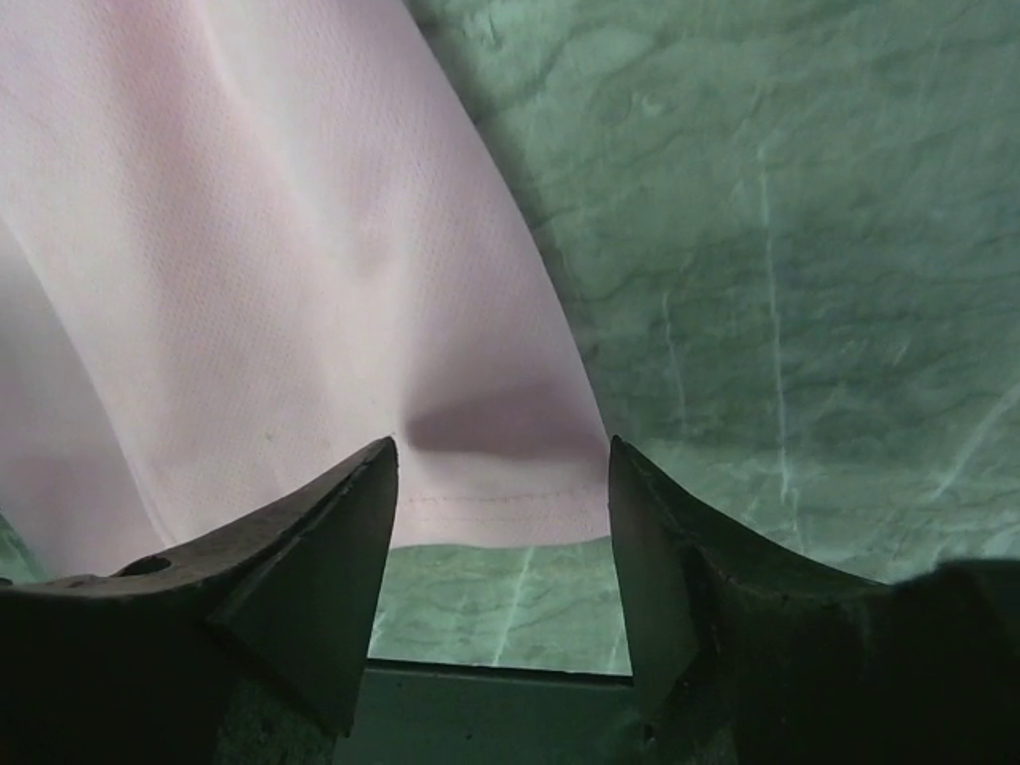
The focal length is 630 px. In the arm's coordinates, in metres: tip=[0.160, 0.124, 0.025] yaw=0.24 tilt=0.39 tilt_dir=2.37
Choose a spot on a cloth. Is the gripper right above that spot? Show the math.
Cloth: pixel (271, 263)
Spot straight below the gripper: (506, 443)
Offset right in the picture ≈ -0.059 m
Offset up in the picture ≈ 0.040 m
Picture right, in the arm's axes = (cos(yaw), sin(yaw)) = (cos(0.24), sin(0.24)) = (0.971, 0.238)
Picture up, in the arm's axes = (-sin(yaw), cos(yaw)) = (-0.238, 0.971)
Move = offset right * picture right + offset up * picture up = -0.059 * (0.971, 0.238) + 0.040 * (-0.238, 0.971) = (-0.067, 0.025) m
Goal = tip + move = (0.160, 0.124) + (-0.067, 0.025) = (0.093, 0.149) m
Distance to move = sqrt((-0.067)^2 + 0.025^2) = 0.072 m
Lined up (within 0.02 m)? 0.072 >= 0.02, so no
